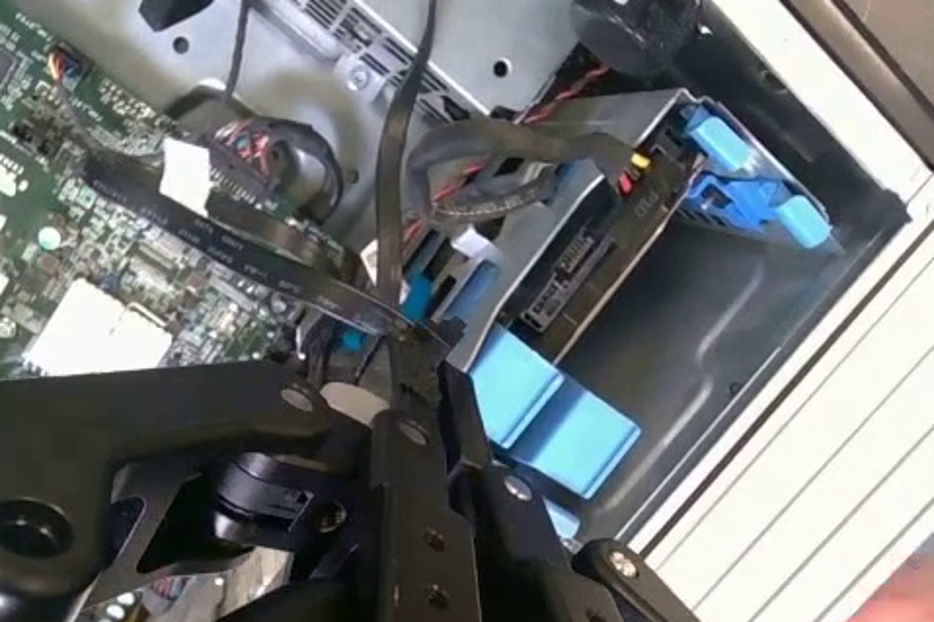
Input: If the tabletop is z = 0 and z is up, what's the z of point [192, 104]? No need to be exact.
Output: Its height is 0cm.
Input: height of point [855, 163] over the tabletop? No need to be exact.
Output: It's 16cm up.
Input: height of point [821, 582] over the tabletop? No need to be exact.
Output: It's 0cm up.
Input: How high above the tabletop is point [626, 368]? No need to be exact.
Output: It's 10cm up.
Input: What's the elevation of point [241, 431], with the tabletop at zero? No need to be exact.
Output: It's 24cm up.
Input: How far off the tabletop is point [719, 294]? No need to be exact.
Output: Its height is 11cm.
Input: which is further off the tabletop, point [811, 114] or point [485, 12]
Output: It's point [811, 114].
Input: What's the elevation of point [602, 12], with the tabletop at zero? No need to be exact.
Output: Its height is 13cm.
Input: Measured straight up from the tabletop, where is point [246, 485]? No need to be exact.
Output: It's 24cm up.
